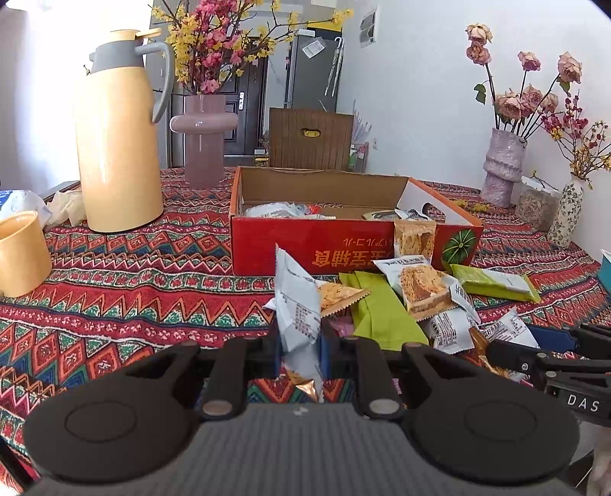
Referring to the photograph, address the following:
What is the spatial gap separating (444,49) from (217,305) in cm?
156.3

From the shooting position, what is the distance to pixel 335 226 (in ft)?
0.947

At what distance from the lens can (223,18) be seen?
0.357m

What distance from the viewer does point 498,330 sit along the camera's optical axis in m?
0.175

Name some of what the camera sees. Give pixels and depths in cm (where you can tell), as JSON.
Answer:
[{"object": "yellow mug", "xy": [21, 254]}, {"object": "patterned tablecloth", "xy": [134, 290], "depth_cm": 26.0}, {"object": "yellow thermos jug", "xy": [118, 141], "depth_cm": 31.4}, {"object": "pink vase", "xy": [204, 137], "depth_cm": 52.9}, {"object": "white snack packet", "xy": [298, 305], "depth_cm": 13.2}]

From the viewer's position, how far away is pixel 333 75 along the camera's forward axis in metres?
2.698

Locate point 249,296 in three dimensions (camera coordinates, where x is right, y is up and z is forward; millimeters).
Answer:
(-51, -41, 277)

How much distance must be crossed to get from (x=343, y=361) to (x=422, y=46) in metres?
1.789

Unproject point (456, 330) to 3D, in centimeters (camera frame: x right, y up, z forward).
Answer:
(13.6, -6.7, 21.8)

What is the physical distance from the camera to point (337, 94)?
9.242ft

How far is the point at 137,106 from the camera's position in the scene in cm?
31.2

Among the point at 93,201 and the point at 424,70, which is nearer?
the point at 93,201

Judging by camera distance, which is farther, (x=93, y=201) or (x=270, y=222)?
(x=93, y=201)

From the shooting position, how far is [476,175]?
100.3 cm

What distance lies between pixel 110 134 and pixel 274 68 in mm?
4567

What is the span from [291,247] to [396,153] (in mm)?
1652

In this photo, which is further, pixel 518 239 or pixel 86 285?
pixel 518 239

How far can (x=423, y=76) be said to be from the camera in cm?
127.0
